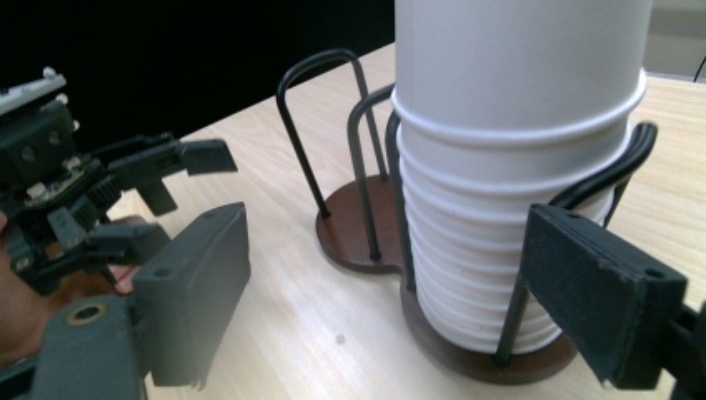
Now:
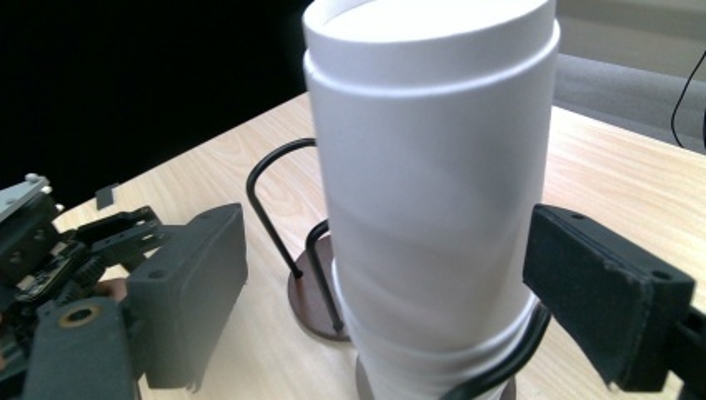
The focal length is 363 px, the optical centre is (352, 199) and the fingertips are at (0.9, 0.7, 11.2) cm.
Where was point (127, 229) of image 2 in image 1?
[146, 149]
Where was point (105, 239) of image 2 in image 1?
[123, 158]
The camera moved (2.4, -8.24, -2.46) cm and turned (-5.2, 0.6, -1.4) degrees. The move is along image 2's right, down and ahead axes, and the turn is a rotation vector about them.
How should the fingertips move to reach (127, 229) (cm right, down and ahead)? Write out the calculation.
Same point in image 1: (146, 149)
Lens distortion: small
Without the rotation = (146, 149) rotated by (5.2, -0.6, 1.4) degrees = (139, 109)
Shift in y = 109 - 229 = -120 px
Pixels from centre = 109 - 199 = -90 px
Depth = (focal length * move down - pixels from centre * move ahead) / shift = (363 * (-8.24) - (-90) * (-2.46)) / (-120) = (-2991.12 - 221.4) / (-120) = -3212.52 / (-120) = 26.8 cm
Right of the camera ~ -16.8 cm
Down from the camera ~ 2.2 cm
From the fingertips = (right, down, depth) - fingertips = (-16.8, 2.2, 26.8) - (0.9, 0.7, 11.2) = (-17.7, 1.5, 15.6) cm
Is that point where the fingertips would close? no
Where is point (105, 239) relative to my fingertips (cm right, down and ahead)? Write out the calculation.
Same point in image 1: (123, 158)
Lens distortion: small
Without the rotation = (123, 158) rotated by (5.2, -0.6, 1.4) degrees = (116, 118)
Shift in y = 118 - 239 = -121 px
Pixels from centre = 118 - 199 = -81 px
Depth = (focal length * move down - pixels from centre * move ahead) / shift = (363 * (-8.24) - (-81) * (-2.46)) / (-121) = (-2991.12 - 199.26) / (-121) = -3190.38 / (-121) = 26.4 cm
Right of the camera = (x - centre x) * depth / focal length = (105 - 352) * 26.4 / 363 = -18.0 cm
Down from the camera = (y - centre y) * depth / focal length = (239 - 199) * 26.4 / 363 = 2.9 cm
From the fingertips = (right, down, depth) - fingertips = (-18.0, 2.9, 26.4) - (0.9, 0.7, 11.2) = (-18.9, 2.2, 15.2) cm
Is that point where the fingertips would close? no
